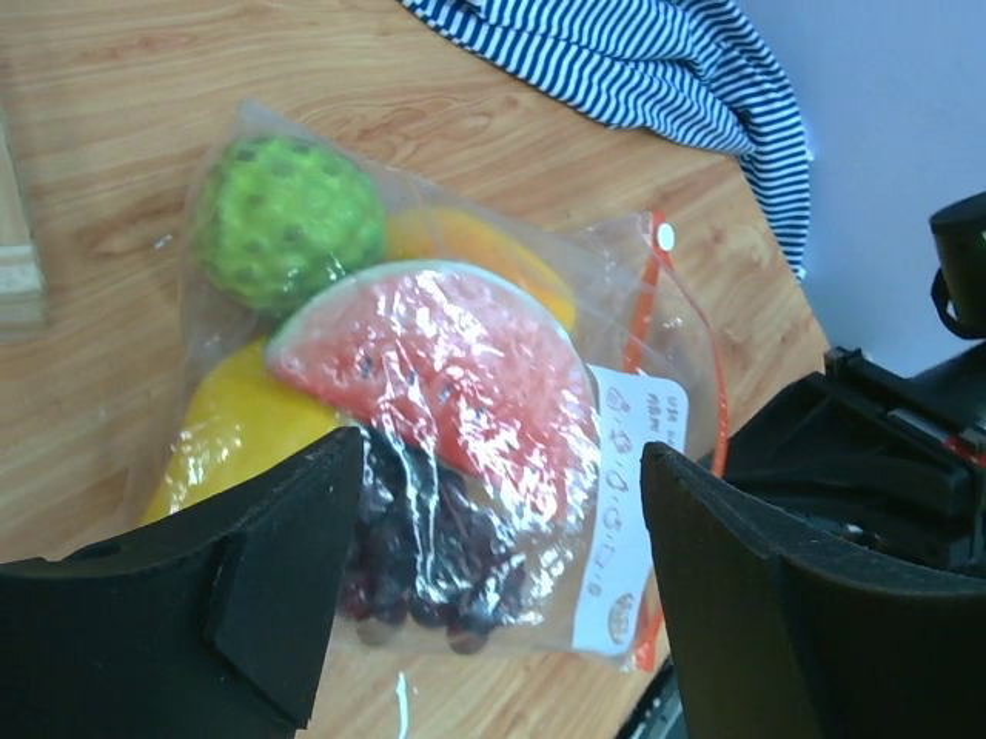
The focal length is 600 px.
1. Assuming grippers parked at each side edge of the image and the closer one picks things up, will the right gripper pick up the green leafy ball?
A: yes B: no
B
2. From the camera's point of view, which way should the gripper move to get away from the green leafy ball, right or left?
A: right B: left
A
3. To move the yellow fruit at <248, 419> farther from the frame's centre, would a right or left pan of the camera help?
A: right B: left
A
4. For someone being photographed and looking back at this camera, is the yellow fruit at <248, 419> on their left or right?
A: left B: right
B
